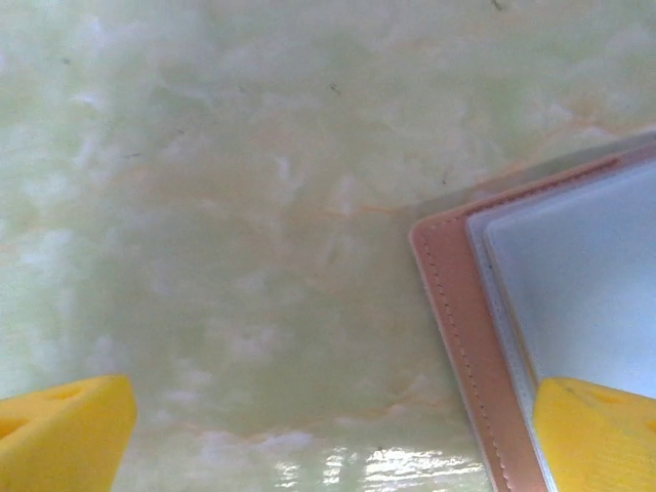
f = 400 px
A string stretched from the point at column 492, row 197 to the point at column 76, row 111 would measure one hundred thirty-five millimetres.
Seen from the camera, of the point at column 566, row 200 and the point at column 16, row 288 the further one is the point at column 16, row 288.
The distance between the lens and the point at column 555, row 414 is eighty-seven millimetres.
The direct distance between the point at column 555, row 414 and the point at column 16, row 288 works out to one hundred sixty-one millimetres.
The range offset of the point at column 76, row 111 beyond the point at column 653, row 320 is thirty-three millimetres.
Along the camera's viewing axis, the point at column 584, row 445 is seventy-seven millimetres out.
